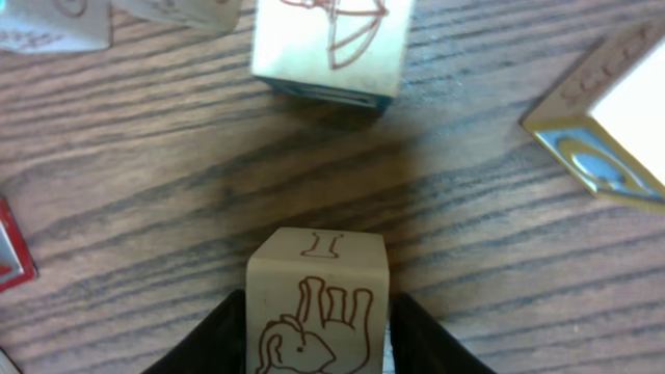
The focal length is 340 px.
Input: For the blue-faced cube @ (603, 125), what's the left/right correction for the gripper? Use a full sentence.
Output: Relative to the jaws, the side-to-side position of the blue-faced cube @ (603, 125) is 5.1 cm right.
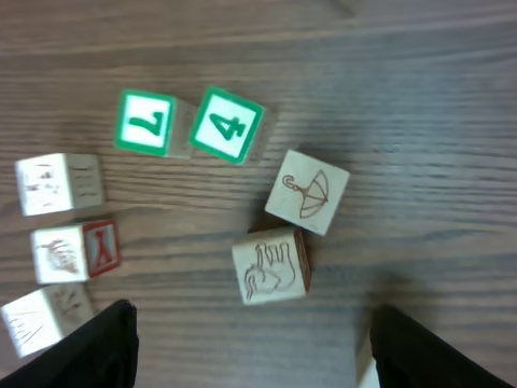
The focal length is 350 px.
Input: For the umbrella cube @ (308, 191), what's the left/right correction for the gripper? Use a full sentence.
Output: Relative to the jaws, the side-to-side position of the umbrella cube @ (308, 191) is 2.0 cm right.
